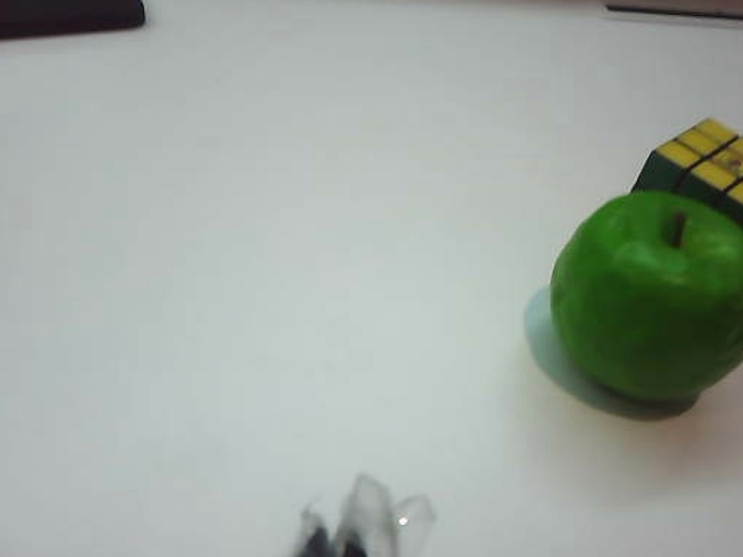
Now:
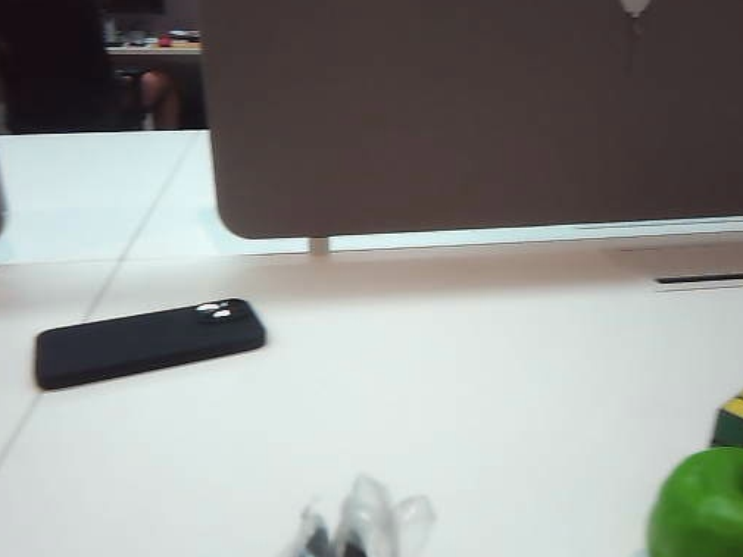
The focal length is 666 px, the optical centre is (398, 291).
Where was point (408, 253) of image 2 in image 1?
out of view
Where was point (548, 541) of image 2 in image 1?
[449, 273]
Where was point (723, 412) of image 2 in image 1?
[656, 155]
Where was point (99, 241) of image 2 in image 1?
out of view
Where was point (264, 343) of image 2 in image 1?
[142, 21]
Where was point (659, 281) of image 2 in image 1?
[609, 7]
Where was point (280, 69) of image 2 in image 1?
out of view
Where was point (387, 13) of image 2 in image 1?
out of view
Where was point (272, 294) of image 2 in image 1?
out of view
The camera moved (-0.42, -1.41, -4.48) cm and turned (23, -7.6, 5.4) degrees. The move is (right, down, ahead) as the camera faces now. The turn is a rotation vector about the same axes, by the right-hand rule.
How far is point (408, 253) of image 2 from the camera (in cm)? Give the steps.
Match in image 1: out of view, so can't triangulate
Estimated depth ≈ 71.2 cm
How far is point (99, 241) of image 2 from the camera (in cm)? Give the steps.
Match in image 1: out of view, so can't triangulate
Estimated depth ≈ 73.7 cm
